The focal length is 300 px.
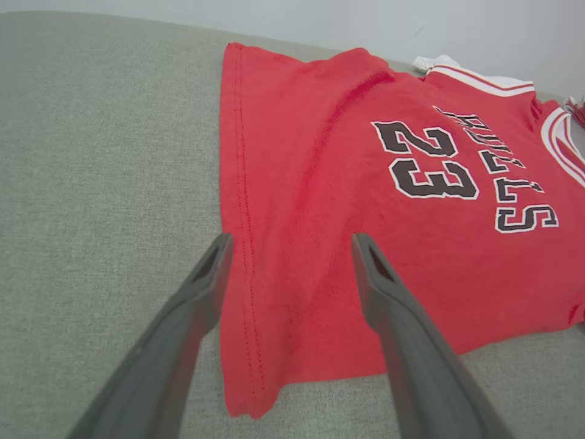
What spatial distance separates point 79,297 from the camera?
5.85 inches

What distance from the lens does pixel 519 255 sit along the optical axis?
0.220 m

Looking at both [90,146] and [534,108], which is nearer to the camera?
[90,146]

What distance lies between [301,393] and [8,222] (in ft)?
0.608

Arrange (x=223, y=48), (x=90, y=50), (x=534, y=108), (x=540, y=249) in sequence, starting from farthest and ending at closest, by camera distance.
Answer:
(x=534, y=108) → (x=223, y=48) → (x=90, y=50) → (x=540, y=249)

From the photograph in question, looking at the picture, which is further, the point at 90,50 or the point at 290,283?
the point at 90,50

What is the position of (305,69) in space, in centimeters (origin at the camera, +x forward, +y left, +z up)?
(29.4, -1.3, 15.2)

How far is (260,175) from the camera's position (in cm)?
20.2

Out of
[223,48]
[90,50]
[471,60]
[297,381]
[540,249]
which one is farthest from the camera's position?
[471,60]

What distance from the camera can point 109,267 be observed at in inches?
6.22

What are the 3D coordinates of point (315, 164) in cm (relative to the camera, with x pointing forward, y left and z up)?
(21.8, -1.6, 4.0)

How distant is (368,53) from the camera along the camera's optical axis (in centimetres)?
29.5

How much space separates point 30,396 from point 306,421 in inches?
4.94

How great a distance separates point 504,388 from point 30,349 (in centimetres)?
25.2

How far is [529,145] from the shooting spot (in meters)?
0.307

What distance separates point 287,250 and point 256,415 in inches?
3.27

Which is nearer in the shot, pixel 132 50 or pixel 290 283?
pixel 290 283

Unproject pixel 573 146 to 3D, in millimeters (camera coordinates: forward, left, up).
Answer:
(327, -321, 84)

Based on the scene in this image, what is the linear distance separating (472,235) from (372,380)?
13.1 centimetres

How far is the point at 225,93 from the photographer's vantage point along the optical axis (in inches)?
9.70

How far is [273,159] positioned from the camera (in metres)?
0.212

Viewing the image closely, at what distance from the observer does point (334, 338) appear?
0.161 metres

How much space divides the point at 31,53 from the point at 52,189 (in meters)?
0.178
